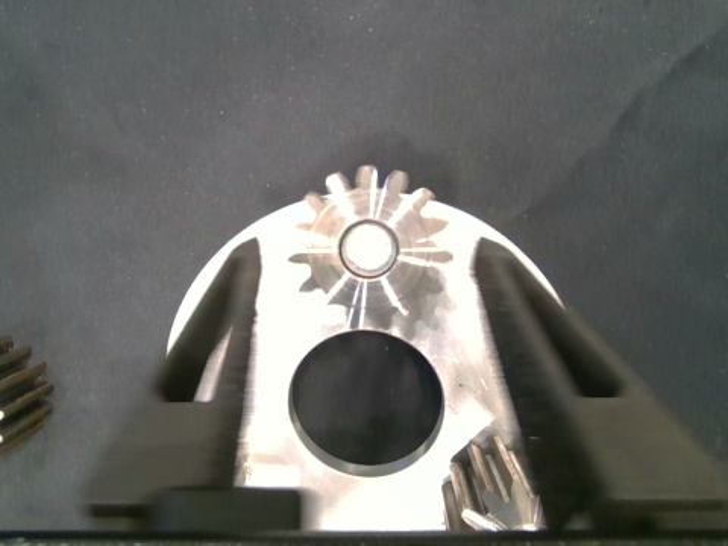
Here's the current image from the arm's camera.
Give me the range from the camera to the silvery pin at (364, 246). (in centimeters) Round it. Say it as you would aloud. Twelve centimetres
what is distance of the spot at (207, 301) to the camera
(in centimeters) Round it. Say it as you would aloud. Ten centimetres
For this image, determine the depth of the spot at (511, 72). (in centimeters) Round it. Say it as you would aloud. Fifteen centimetres
Camera distance of the spot at (710, 310)? (in centimeters) Round it. Say it as you would aloud. Sixteen centimetres
Measure how far the silvery pin at (364, 246) and the spot at (710, 310) are from each other. (in centimeters) Round it. Say it as you would aloud. Eleven centimetres
Say the depth of the spot at (208, 185). (in centimeters) Round it. Say it as you would aloud. Sixteen centimetres
Report the depth value at the spot at (416, 384). (in centimeters) Round it. Say it as you would aloud. Sixteen centimetres
